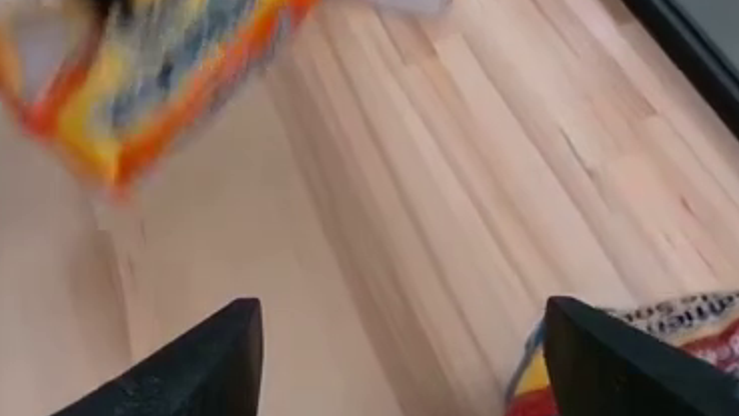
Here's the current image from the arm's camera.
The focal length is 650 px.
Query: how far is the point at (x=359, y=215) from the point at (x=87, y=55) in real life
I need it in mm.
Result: Somewhere around 167 millimetres.
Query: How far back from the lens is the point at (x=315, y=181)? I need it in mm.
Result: It's 370 millimetres away.
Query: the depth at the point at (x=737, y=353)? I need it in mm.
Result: 200 millimetres.
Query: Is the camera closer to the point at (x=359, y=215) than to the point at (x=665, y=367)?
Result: No
